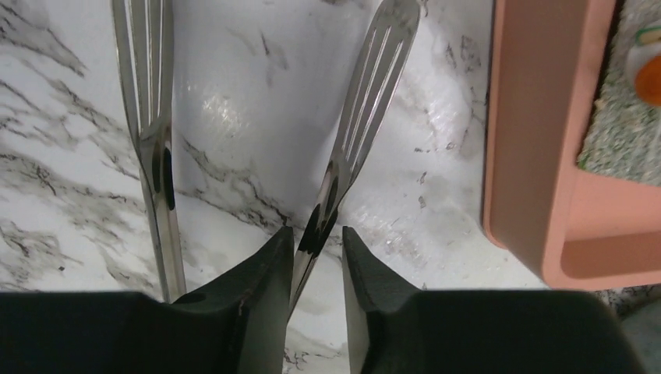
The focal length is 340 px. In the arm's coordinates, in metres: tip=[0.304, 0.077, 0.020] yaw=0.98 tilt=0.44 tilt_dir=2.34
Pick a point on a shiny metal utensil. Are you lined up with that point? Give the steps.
Shiny metal utensil: at (393, 27)
Where the gripper would land: (317, 231)
Gap right in the picture ≈ 0.028 m
Gap up in the picture ≈ 0.082 m
Picture right, in the arm's axes = (cos(yaw), sin(yaw)) = (cos(0.98), sin(0.98)) = (0.557, 0.830)
Picture up, in the arm's axes = (-sin(yaw), cos(yaw)) = (-0.830, 0.557)
Move = gap right * picture right + gap up * picture up = 0.028 * (0.557, 0.830) + 0.082 * (-0.830, 0.557) = (-0.052, 0.069) m
Goal = tip + move = (0.304, 0.077) + (-0.052, 0.069) = (0.252, 0.146) m
Length of the move = sqrt((-0.052)^2 + 0.069^2) = 0.086 m
Lined up (within 0.02 m)? 0.086 >= 0.02, so no
